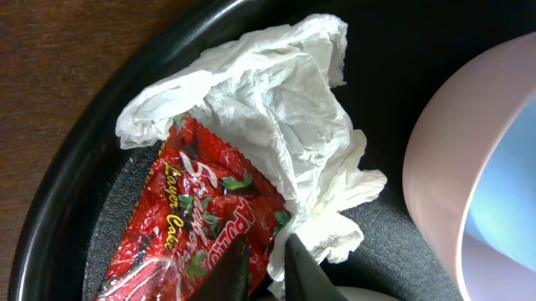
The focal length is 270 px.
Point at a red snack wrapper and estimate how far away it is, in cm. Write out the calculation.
Position in the image: (209, 200)
Edge pixels: (136, 204), (267, 261)
Span in the image = √((267 − 136)² + (261 − 204)²) = 143 px
Physical span ≈ 5.0 cm
Distance = focal length × physical span / span in the image = 270 × 5.0 / 143 = 9.4 cm
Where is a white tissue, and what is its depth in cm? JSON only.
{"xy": [252, 89], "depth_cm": 9.3}
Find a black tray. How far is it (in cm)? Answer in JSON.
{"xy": [415, 38], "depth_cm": 10.8}
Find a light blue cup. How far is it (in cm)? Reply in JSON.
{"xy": [501, 216], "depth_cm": 9.2}
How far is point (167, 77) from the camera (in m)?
0.08
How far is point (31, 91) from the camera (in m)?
0.10
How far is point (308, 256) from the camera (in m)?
0.07
